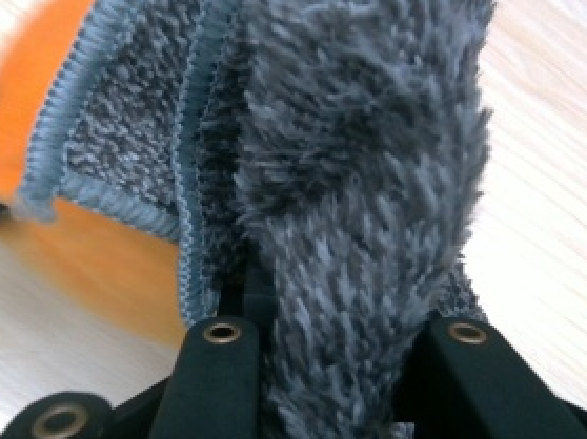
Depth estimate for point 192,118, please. Approx. 8.3 cm.
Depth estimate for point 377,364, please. Approx. 7.0 cm.
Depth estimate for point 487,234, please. Approx. 22.3 cm.
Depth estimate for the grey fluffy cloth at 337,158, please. Approx. 7.2 cm.
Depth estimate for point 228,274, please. Approx. 9.1 cm.
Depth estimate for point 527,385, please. Approx. 6.1 cm.
